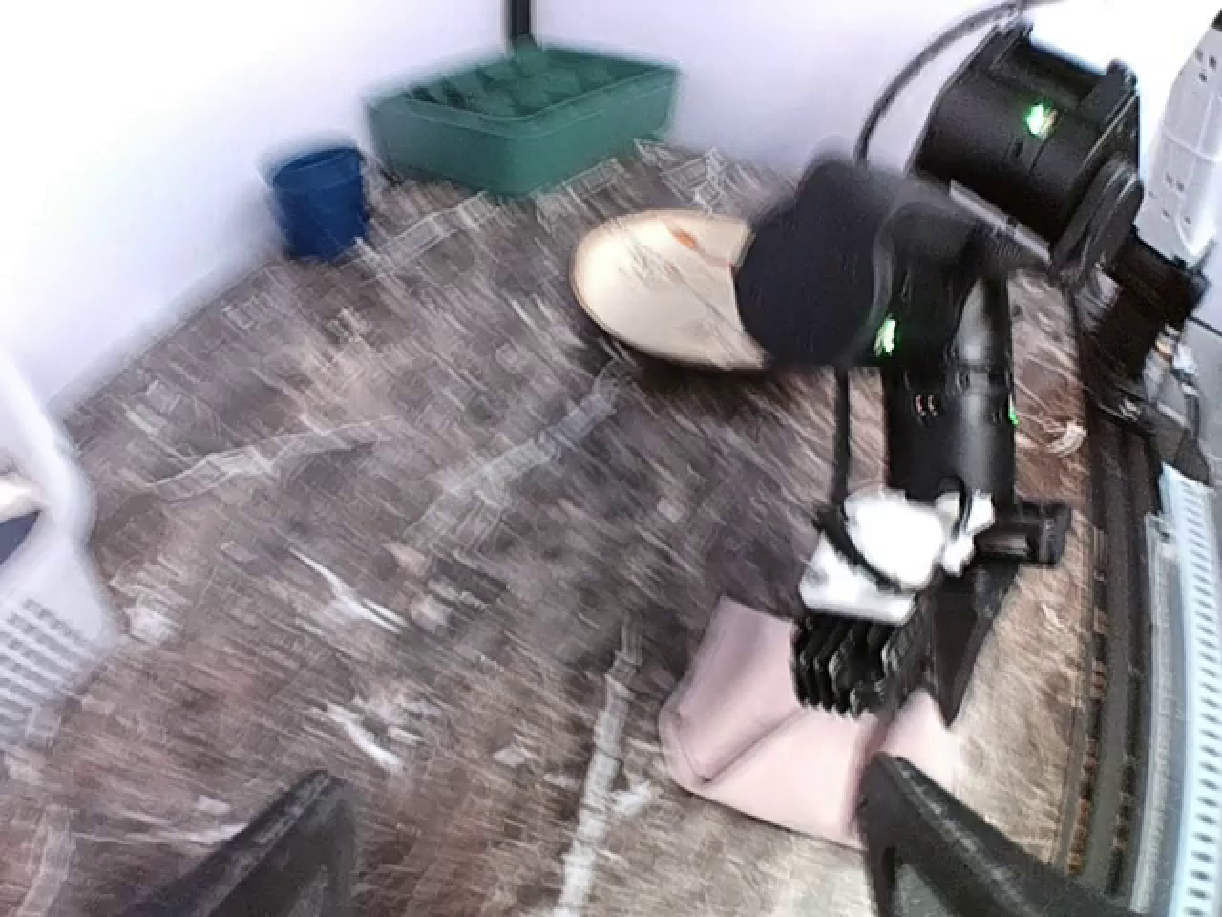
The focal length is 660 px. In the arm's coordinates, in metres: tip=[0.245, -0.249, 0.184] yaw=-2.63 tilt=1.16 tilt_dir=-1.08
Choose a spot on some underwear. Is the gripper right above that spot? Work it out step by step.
Underwear: at (764, 734)
Going straight down, the gripper lands at: (590, 896)
Gap right in the picture: about 0.078 m
Gap up in the picture: about 0.069 m
Picture right, in the arm's axes = (cos(yaw), sin(yaw)) = (cos(-2.63), sin(-2.63)) = (-0.872, -0.490)
Picture up, in the arm's axes = (-sin(yaw), cos(yaw)) = (0.490, -0.872)
Move = gap right * picture right + gap up * picture up = 0.078 * (-0.872, -0.490) + 0.069 * (0.490, -0.872) = (-0.034, -0.098) m
Goal = tip + move = (0.245, -0.249) + (-0.034, -0.098) = (0.211, -0.347) m
Distance to move = sqrt((-0.034)^2 + (-0.098)^2) = 0.104 m
Lined up (within 0.02 m)? 0.104 >= 0.02, so no
